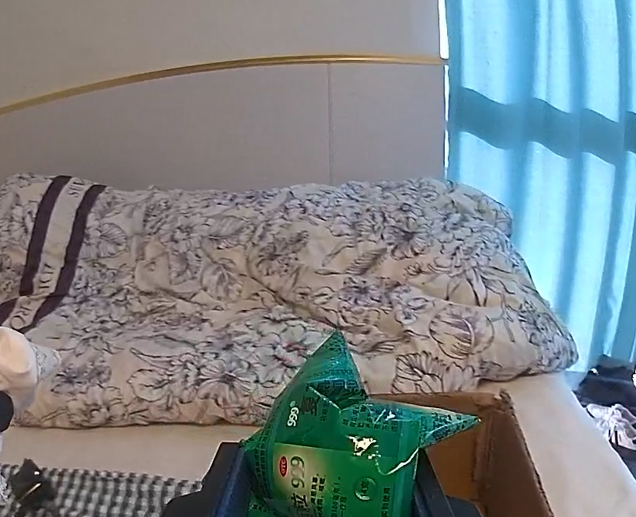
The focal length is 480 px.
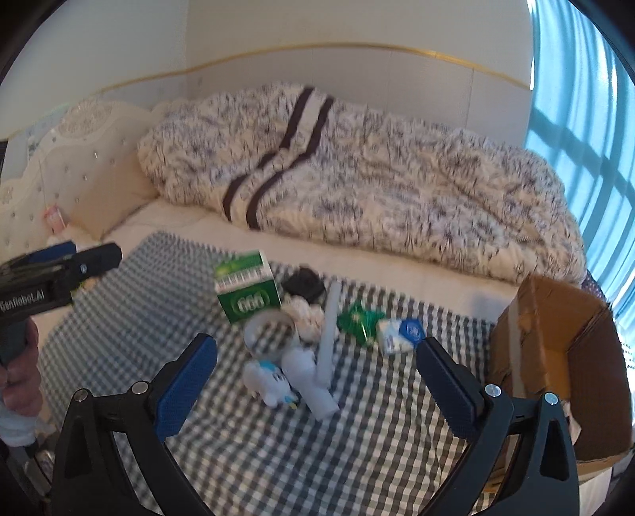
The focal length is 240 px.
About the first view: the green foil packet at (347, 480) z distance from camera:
9 centimetres
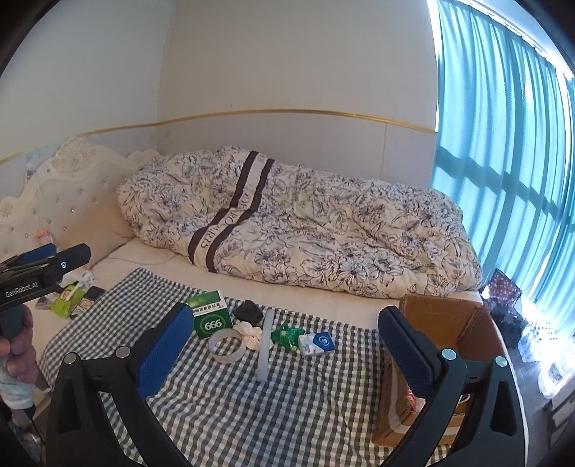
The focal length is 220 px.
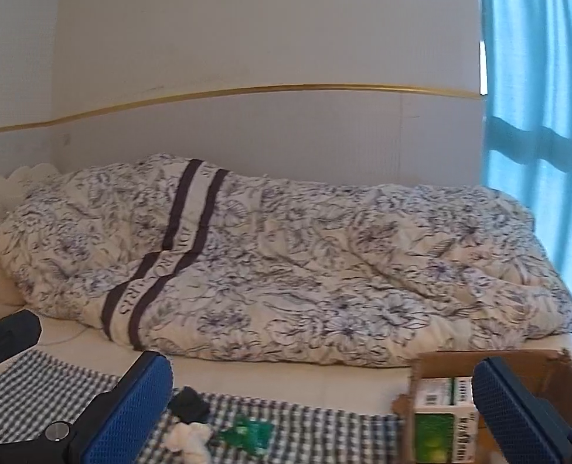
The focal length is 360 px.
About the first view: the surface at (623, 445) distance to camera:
128 centimetres
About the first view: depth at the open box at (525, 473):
33 centimetres
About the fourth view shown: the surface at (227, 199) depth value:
113 centimetres
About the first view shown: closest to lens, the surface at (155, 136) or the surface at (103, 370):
The surface at (103, 370)
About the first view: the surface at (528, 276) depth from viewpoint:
80 centimetres
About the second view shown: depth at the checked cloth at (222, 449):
22 centimetres
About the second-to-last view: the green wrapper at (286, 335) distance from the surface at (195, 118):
157 centimetres
